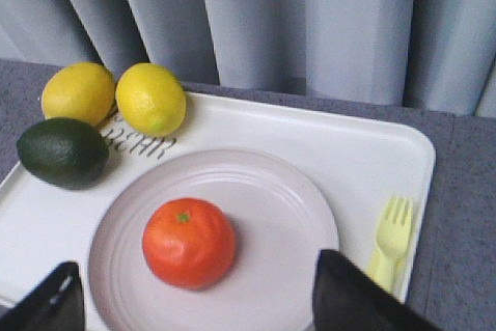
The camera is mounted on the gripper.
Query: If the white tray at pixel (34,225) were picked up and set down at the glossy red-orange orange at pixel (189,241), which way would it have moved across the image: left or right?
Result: right
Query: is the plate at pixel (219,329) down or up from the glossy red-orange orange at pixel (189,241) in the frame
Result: down
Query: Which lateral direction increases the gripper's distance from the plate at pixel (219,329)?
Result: left
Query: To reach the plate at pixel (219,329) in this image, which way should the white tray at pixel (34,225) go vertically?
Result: down
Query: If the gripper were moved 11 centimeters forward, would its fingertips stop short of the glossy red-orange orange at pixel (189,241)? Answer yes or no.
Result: yes
